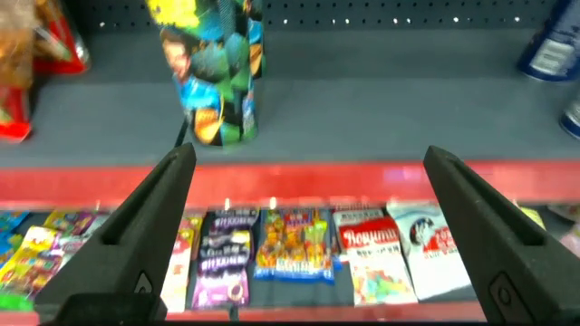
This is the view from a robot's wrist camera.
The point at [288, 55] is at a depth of 42.3 cm.
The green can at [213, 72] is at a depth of 23.0 cm.
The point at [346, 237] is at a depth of 64.1 cm.
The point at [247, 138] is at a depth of 28.9 cm.
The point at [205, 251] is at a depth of 64.9 cm.
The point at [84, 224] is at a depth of 70.0 cm.
